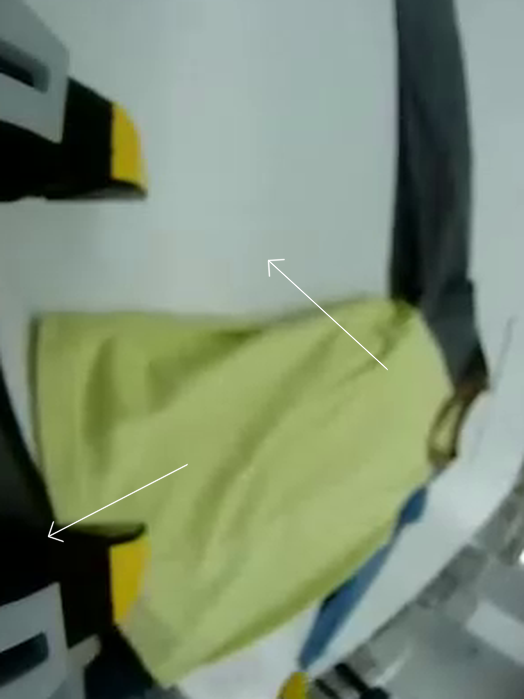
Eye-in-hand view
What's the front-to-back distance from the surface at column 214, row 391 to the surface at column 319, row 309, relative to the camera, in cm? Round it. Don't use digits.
Three centimetres
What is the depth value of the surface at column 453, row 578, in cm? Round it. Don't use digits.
Two hundred eighty centimetres
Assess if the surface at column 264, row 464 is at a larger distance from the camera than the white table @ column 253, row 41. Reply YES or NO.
YES
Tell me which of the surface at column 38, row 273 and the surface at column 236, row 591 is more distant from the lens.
The surface at column 236, row 591
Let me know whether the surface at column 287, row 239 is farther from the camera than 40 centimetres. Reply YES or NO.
NO
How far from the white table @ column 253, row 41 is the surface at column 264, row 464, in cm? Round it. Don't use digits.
Twenty-five centimetres
